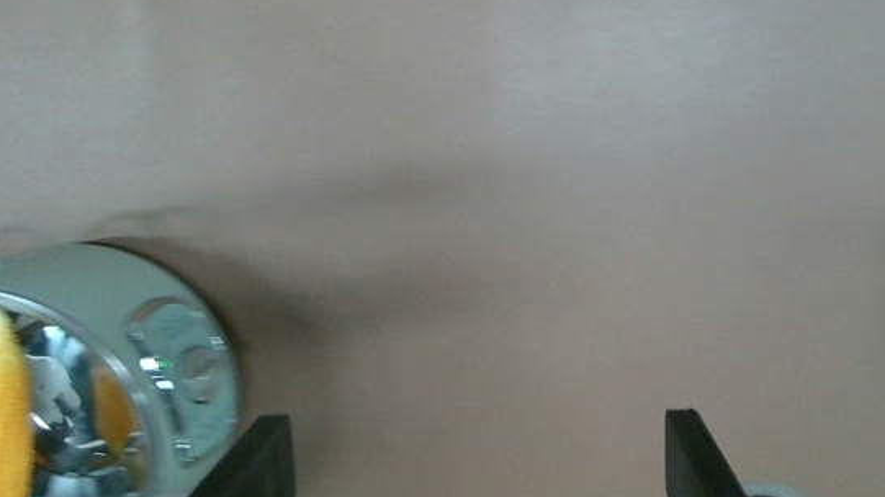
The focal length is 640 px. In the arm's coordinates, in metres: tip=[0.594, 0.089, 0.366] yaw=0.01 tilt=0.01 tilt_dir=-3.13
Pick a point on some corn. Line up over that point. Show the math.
Corn: at (13, 373)
Spot straight below the gripper: (513, 210)
Gap right in the image ≈ -0.324 m
Gap up in the image ≈ -0.084 m
Image right, in the arm's axes = (cos(yaw), sin(yaw)) = (cos(0.01), sin(0.01)) = (1.000, 0.010)
Image up, in the arm's axes = (-sin(yaw), cos(yaw)) = (-0.010, 1.000)
Move = gap right · image right + gap up · image up = -0.324 · (1.000, 0.010) + (-0.084) · (-0.010, 1.000) = (-0.323, -0.087) m
Goal = tip + move = (0.594, 0.089) + (-0.323, -0.087) = (0.271, 0.002) m
Distance to move = √((-0.323)² + (-0.087)²) = 0.335 m
Already lined up (within 0.02 m)? 0.335 ≥ 0.02, so no
